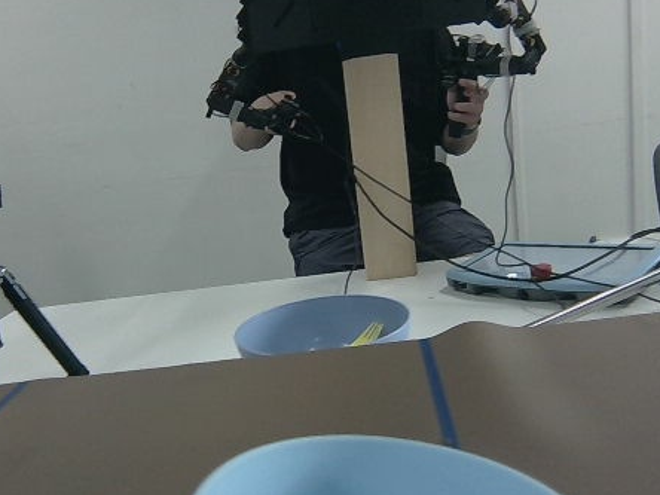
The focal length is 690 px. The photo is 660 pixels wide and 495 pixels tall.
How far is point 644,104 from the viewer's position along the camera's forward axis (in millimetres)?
2484

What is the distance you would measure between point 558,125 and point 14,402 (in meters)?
2.26

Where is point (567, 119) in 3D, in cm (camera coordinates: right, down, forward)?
(85.1, -45.9, 250.5)

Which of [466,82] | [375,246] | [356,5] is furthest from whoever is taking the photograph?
[466,82]

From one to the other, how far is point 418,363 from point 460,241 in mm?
853

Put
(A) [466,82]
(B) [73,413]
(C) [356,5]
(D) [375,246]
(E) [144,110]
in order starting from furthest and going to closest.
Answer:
(E) [144,110] > (A) [466,82] > (D) [375,246] > (C) [356,5] > (B) [73,413]

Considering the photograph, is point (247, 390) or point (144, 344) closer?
point (247, 390)

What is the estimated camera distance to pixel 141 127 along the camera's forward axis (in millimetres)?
2494

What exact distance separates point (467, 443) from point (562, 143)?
2.25 metres

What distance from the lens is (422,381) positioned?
0.56m

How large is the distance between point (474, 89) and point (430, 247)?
0.32 metres

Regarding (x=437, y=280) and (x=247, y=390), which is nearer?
(x=247, y=390)

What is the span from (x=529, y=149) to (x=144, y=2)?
146.2cm

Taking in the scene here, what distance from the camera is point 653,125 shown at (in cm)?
249.9

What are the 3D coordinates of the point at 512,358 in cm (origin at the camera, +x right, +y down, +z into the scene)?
(15.4, 9.5, 58.8)

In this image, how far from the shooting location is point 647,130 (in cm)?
250.4

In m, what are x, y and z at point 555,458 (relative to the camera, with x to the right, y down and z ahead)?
(0.141, 0.132, 0.432)

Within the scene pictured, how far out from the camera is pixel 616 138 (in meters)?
2.52

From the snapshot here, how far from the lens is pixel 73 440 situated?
1.776ft

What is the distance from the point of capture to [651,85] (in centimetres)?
246.9

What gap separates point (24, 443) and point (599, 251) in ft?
2.97

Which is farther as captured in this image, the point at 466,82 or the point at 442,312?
the point at 466,82

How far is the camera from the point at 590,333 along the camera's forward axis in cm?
61.8
